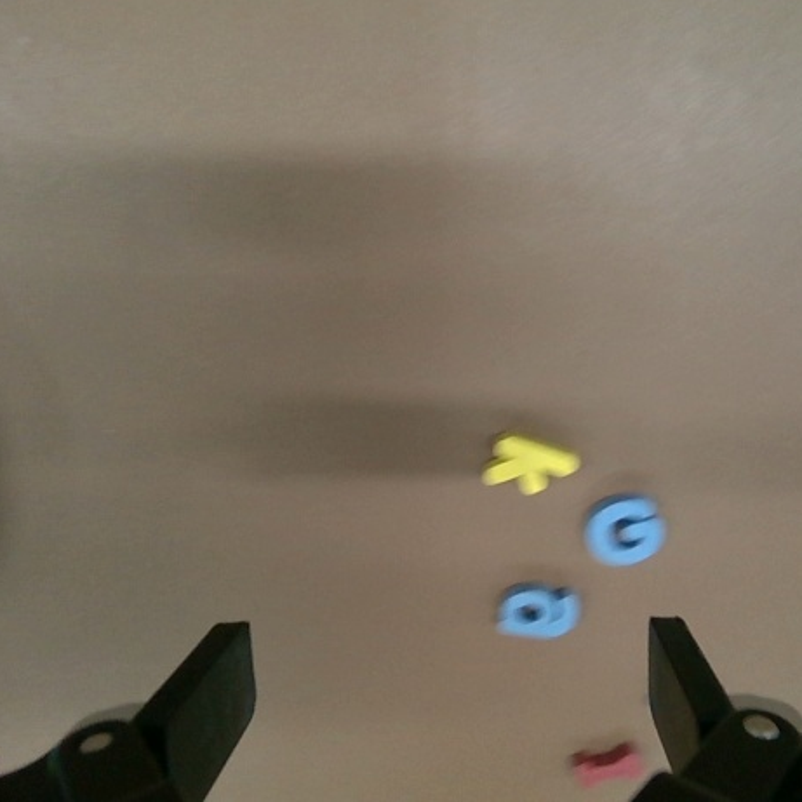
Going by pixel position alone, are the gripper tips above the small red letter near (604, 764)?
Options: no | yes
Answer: yes
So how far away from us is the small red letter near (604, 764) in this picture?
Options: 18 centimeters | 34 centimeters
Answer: 34 centimeters
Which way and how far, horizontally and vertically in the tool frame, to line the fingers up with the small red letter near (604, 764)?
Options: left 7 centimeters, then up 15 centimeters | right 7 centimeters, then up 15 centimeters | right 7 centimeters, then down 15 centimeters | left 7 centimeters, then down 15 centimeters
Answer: right 7 centimeters, then down 15 centimeters
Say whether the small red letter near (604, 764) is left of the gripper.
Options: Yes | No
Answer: No
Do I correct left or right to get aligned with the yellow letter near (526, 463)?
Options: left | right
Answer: right
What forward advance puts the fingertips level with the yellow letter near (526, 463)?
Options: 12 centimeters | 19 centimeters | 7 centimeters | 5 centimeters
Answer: 12 centimeters
